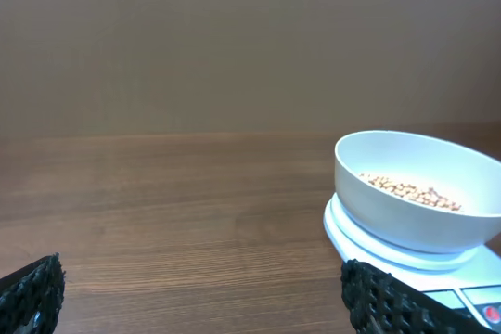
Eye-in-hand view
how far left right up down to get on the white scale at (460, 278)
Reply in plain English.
To face the white scale head-on, the hand should translate 9.2 inches right and 5.6 inches down.
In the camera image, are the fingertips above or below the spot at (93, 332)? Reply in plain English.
The fingertips appear above the spot at (93, 332) in the camera image.
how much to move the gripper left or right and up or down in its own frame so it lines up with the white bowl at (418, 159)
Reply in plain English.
To center the white bowl at (418, 159) on the tool axis, the gripper moves 10.0 inches right and 3.1 inches down.
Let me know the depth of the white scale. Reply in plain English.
The white scale is at a depth of 10.9 inches.
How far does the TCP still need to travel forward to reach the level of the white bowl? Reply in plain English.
The along-axis distance from the fingertips to the white bowl works out to 10.3 inches.
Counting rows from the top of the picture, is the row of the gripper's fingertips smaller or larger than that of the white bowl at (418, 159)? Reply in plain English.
The row number is larger for the gripper's fingertips.
